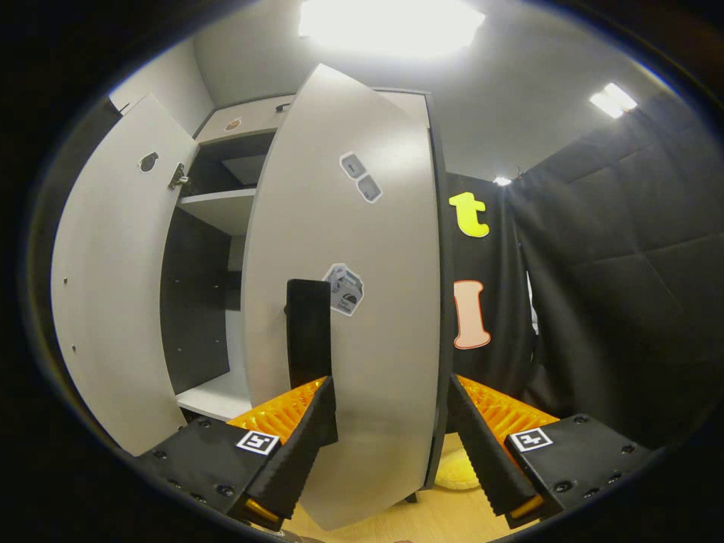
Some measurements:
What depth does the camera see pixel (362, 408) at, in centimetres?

26.8 centimetres.

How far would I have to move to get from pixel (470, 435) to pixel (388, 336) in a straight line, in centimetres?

20.6 centimetres

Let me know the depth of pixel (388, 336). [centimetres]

Its depth is about 28.6 centimetres.

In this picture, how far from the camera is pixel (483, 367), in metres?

It's roughly 0.787 metres from the lens.

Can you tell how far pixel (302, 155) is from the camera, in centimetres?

It's 30.5 centimetres away.

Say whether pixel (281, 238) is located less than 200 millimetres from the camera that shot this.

No

